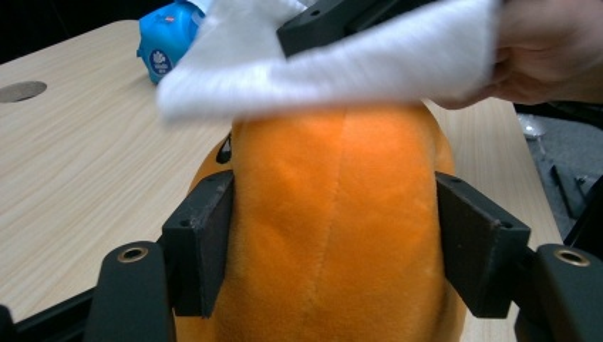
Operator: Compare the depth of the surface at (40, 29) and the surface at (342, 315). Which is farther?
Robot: The surface at (40, 29).
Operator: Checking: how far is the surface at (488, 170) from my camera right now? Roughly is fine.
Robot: 26 cm.
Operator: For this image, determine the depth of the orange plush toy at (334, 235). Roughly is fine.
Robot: 7 cm.
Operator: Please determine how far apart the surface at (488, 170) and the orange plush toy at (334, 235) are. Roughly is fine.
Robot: 24 cm.
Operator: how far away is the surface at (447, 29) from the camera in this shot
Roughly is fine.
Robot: 9 cm.
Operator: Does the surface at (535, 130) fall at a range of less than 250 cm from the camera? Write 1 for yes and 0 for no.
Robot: 1
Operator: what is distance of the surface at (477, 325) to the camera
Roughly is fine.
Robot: 16 cm.
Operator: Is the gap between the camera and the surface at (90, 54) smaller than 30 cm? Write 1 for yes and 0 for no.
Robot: 0
